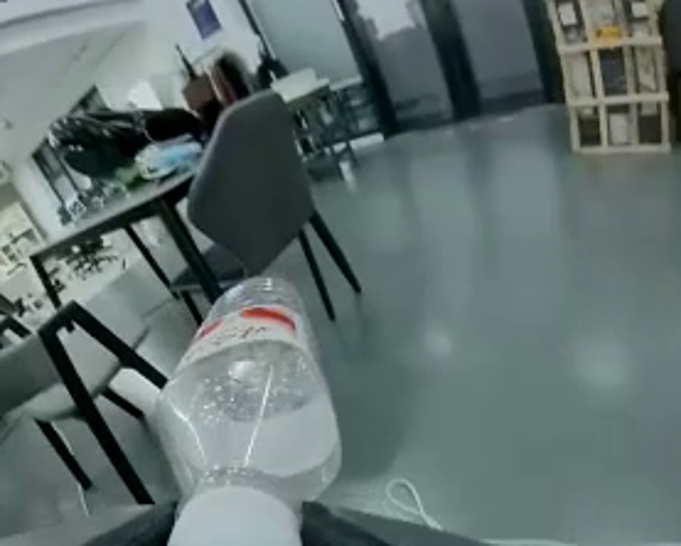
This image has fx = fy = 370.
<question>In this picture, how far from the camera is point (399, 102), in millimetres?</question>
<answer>Around 3676 mm</answer>
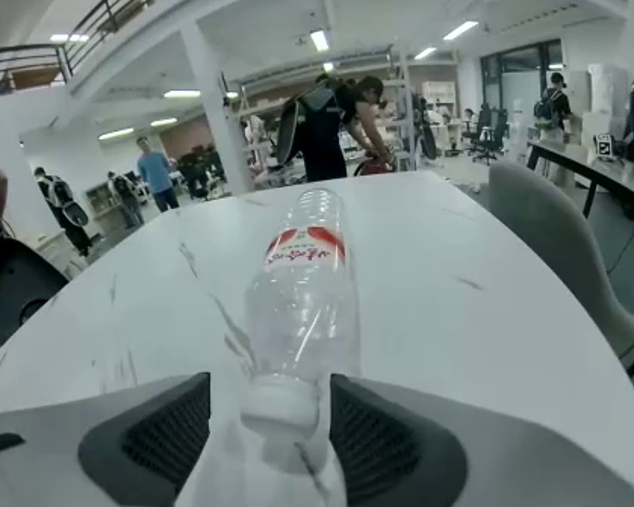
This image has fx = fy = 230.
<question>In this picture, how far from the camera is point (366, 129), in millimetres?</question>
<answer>Around 1516 mm</answer>
